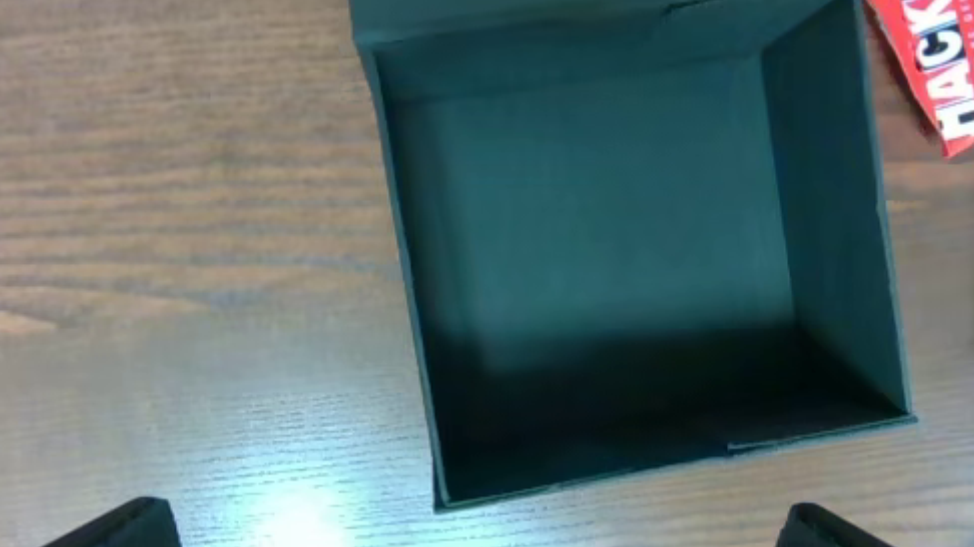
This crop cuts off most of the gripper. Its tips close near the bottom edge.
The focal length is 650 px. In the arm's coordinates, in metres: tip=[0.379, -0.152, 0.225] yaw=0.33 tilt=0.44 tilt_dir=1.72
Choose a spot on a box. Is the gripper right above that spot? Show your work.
Box: pixel (620, 85)
Spot straight below the gripper: (430, 359)
Error right in the image: about 0.094 m
Error up in the image: about 0.139 m
Image right, in the arm's axes = (cos(yaw), sin(yaw)) = (cos(0.33), sin(0.33)) = (0.946, 0.324)
Image up, in the arm's axes = (-sin(yaw), cos(yaw)) = (-0.324, 0.946)
Move = error right * image right + error up * image up = 0.094 * (0.946, 0.324) + 0.139 * (-0.324, 0.946) = (0.044, 0.162) m
New position = tip + move = (0.379, -0.152) + (0.044, 0.162) = (0.423, 0.010) m
Length of the move = sqrt(0.044^2 + 0.162^2) = 0.168 m
Lined up (within 0.02 m)? 0.168 >= 0.02, so no
